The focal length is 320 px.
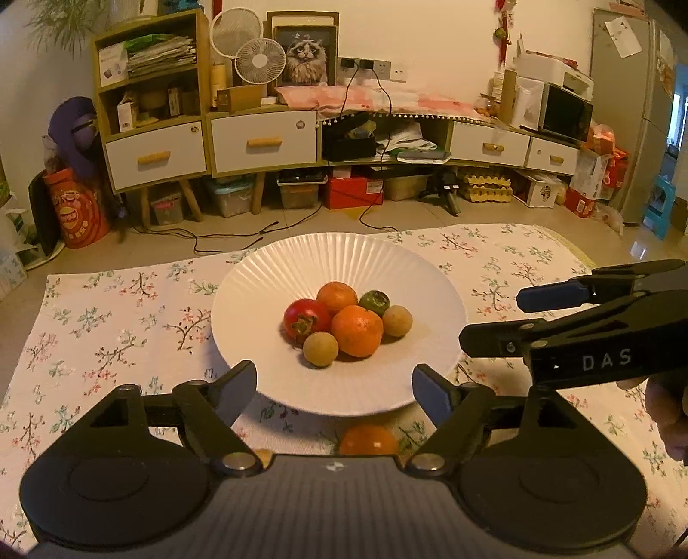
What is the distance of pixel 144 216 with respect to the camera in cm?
106.0

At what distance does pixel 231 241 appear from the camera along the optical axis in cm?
103.8

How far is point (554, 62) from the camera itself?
911mm

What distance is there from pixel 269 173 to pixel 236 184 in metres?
0.134

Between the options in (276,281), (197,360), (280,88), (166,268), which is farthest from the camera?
(280,88)

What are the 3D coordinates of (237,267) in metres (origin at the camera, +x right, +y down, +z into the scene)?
(-0.090, -0.025, 0.288)

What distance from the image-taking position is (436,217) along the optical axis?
1216 mm

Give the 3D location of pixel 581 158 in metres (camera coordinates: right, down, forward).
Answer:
(1.406, -0.771, 1.294)

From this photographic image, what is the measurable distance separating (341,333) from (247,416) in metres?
0.096

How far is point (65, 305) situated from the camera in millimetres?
292

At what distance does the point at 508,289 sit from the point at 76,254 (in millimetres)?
1407

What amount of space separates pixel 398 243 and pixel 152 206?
1.046 m

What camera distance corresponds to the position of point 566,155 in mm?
1276

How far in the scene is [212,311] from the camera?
24.1 centimetres

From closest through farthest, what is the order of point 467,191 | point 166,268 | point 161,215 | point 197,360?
point 197,360 → point 166,268 → point 161,215 → point 467,191

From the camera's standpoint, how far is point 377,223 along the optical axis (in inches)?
45.39

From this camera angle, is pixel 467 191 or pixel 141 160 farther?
pixel 467 191

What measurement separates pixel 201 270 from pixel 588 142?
196.7 centimetres

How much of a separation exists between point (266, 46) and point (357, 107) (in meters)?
0.417

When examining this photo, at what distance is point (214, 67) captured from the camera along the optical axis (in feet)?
2.914

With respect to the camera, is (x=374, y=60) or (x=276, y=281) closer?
(x=276, y=281)

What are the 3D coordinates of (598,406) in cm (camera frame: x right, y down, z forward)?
(24.6, 10.5, 20.8)
